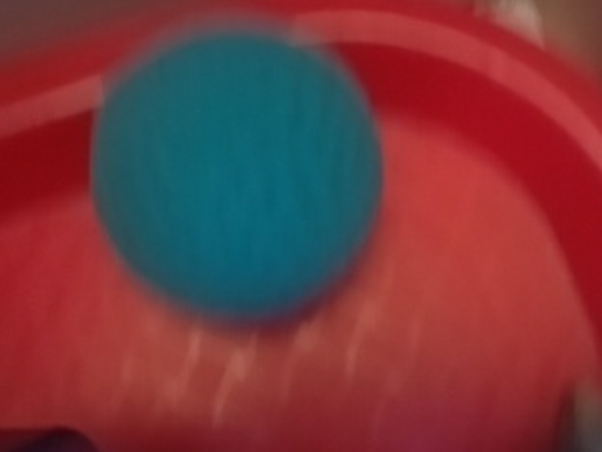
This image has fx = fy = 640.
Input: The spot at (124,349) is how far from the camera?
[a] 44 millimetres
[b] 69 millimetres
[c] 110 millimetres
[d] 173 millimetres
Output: [c] 110 millimetres
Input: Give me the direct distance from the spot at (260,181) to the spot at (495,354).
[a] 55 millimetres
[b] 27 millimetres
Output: [a] 55 millimetres
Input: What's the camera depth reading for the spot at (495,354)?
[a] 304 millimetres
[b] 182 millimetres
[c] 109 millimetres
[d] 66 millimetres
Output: [c] 109 millimetres
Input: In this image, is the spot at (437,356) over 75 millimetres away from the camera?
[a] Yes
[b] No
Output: [a] Yes
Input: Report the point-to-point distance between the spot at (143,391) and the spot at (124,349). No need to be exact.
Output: 8 millimetres
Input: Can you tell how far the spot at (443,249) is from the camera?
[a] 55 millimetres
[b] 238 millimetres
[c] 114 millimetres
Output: [c] 114 millimetres
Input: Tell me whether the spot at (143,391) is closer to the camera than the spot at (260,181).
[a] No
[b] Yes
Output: [a] No
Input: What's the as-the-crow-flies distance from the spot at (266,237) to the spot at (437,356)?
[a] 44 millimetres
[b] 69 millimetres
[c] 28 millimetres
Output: [a] 44 millimetres
